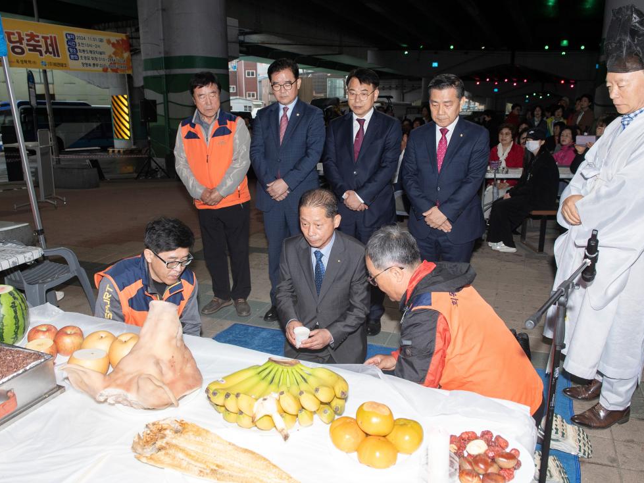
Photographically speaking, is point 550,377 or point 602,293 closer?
point 550,377

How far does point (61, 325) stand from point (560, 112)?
11.0 metres

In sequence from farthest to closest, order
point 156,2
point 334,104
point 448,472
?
point 334,104
point 156,2
point 448,472

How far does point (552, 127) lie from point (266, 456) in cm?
1055

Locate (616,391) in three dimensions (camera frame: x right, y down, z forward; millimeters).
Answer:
(1581, 803, 2741)

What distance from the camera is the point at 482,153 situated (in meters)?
3.57

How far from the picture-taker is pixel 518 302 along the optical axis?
473 centimetres

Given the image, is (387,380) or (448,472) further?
(387,380)

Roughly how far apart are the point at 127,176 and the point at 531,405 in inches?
579

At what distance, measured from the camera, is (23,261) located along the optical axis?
286cm

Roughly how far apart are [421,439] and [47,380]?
129 centimetres

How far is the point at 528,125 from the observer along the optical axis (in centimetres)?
913

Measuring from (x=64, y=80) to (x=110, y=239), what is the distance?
22363 millimetres

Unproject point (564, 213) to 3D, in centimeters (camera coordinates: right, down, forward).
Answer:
(131, -15, 275)

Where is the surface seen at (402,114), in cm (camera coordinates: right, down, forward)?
(522, -825, 3310)

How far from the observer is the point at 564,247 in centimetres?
286

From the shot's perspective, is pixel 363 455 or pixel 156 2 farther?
pixel 156 2

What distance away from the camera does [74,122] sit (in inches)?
786

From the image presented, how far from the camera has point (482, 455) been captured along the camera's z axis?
4.69 feet

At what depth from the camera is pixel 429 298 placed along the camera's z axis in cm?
191

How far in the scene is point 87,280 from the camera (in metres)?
3.92

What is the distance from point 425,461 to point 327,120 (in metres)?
15.5

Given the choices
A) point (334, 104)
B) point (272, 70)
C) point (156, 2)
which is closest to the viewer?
point (272, 70)
